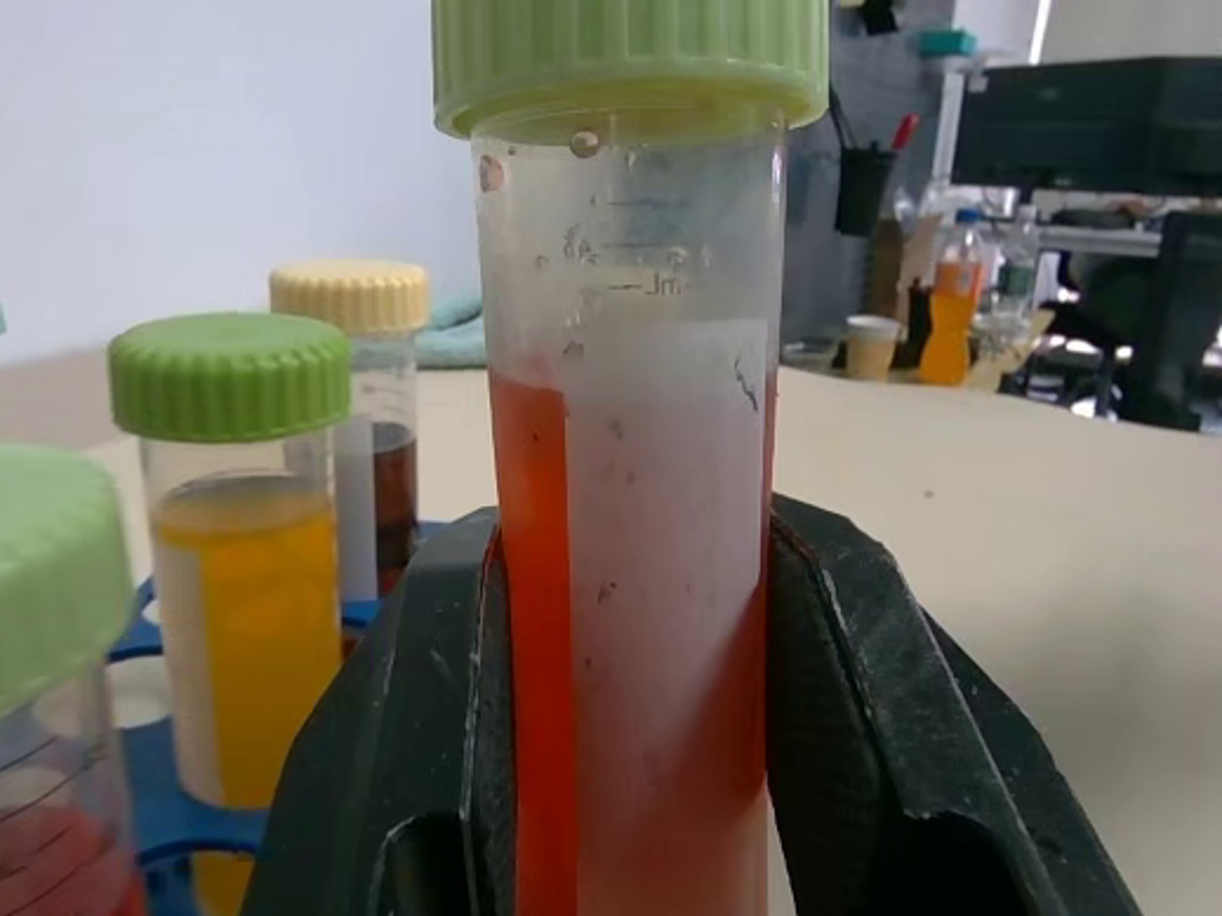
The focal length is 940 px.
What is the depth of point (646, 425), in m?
0.076
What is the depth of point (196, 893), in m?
0.143
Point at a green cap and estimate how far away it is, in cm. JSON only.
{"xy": [201, 377], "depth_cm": 12.9}
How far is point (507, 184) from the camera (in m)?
0.080
